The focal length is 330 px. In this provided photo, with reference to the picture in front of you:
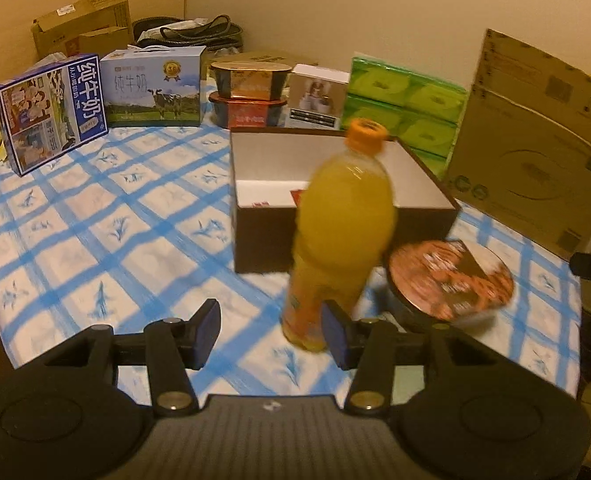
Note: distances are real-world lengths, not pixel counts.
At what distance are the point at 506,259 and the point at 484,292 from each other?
0.259m

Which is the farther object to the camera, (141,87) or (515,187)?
(141,87)

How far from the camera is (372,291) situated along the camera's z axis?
47.4 cm

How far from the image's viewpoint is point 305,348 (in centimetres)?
38.9

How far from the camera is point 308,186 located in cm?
27.7

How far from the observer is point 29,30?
0.797 meters

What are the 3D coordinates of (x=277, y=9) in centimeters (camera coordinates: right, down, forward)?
(-6.2, -103.2, 121.2)

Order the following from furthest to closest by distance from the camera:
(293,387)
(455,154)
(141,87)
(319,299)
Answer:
(141,87), (455,154), (293,387), (319,299)

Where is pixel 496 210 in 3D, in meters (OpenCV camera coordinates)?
(0.467, -0.062, 0.658)

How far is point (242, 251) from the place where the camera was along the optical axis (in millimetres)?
432

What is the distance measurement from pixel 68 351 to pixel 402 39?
52.28 inches

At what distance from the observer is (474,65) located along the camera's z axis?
937 millimetres

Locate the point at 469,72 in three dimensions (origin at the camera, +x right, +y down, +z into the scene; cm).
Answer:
(64.8, -60.1, 96.7)

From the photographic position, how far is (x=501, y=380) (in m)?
0.060

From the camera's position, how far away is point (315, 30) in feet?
3.911

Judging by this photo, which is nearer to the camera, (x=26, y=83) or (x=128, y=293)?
(x=128, y=293)

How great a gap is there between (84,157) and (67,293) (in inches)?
16.28

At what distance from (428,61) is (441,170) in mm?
622

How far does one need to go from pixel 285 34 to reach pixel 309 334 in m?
1.366

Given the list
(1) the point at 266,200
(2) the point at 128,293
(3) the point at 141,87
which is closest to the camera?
(2) the point at 128,293

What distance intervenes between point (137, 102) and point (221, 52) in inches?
25.80

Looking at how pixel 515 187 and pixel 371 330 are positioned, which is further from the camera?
pixel 515 187

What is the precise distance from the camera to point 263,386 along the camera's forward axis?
345mm
